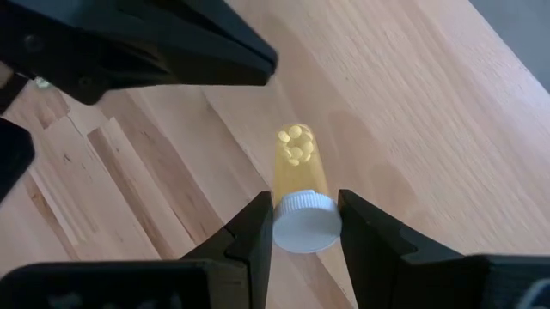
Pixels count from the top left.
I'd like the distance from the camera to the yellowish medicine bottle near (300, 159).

0.125 metres from the camera.

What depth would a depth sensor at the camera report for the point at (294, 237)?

Looks like 0.097 metres.

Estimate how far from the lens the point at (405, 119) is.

0.194 metres from the camera.

